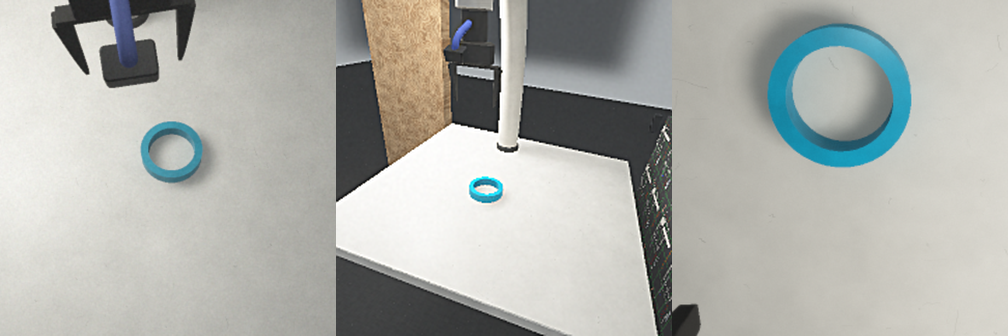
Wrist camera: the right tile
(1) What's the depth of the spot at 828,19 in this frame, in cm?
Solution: 36.7 cm from the camera.
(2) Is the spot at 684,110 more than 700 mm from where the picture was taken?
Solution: no
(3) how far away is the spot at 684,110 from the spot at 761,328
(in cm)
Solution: Looks like 20.5 cm.
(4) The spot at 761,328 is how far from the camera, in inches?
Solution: The spot at 761,328 sits about 18.7 in away.
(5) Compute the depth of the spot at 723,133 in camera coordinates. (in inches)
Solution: I'd estimate 16.1 in.
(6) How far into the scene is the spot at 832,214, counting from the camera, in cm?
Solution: The depth is 42.4 cm.
